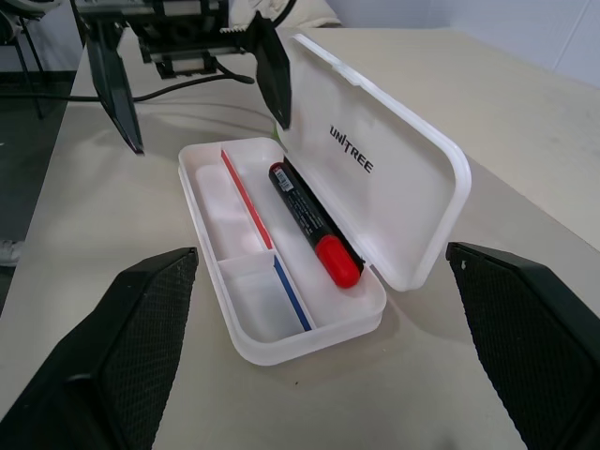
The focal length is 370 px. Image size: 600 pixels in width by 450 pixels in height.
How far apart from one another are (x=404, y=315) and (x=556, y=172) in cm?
30.6

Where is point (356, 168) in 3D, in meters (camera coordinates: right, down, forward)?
(0.036, -0.032, 0.211)

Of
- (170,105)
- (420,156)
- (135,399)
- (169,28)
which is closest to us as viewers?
(135,399)

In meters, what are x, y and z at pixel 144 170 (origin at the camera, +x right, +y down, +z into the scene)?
(-0.121, -0.044, 0.299)

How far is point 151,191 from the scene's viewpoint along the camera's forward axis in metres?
0.277

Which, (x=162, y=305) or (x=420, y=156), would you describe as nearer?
(x=162, y=305)

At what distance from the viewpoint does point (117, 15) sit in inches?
7.78

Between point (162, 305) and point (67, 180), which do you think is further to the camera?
point (67, 180)

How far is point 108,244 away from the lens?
0.235 meters

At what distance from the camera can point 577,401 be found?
0.058 meters

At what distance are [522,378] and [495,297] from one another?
0.67 inches

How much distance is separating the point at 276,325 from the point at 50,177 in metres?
0.219

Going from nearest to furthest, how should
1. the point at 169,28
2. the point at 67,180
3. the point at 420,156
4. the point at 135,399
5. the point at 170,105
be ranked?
the point at 135,399
the point at 420,156
the point at 169,28
the point at 67,180
the point at 170,105

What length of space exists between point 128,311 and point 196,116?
34.1 cm

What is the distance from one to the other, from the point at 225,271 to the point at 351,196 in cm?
8.5

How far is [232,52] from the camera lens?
9.52 inches

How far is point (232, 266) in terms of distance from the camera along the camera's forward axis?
0.661ft

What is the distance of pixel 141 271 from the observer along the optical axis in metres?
0.076

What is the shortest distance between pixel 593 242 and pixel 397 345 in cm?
22.9

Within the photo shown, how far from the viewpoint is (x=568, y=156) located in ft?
1.384

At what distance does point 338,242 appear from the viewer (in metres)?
0.214

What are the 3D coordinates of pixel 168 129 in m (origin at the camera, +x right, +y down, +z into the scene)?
(-0.119, -0.090, 0.351)

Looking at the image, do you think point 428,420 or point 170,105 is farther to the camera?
point 170,105
